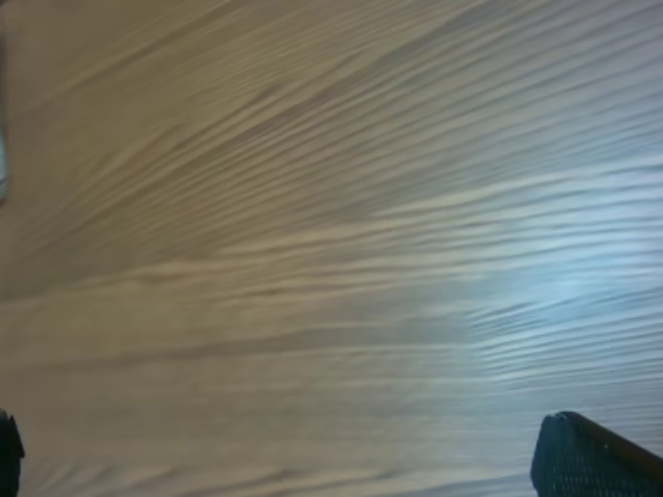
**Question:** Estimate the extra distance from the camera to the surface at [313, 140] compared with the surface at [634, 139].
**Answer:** 9.4 centimetres

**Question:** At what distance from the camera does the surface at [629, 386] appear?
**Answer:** 30.2 centimetres

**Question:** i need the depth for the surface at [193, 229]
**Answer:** 44.9 centimetres

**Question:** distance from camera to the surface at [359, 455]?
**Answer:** 36.2 centimetres

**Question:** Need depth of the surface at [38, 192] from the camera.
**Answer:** 55.5 centimetres

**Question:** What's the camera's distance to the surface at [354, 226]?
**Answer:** 38.4 centimetres

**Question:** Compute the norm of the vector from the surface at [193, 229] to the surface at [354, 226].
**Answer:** 14.5 centimetres

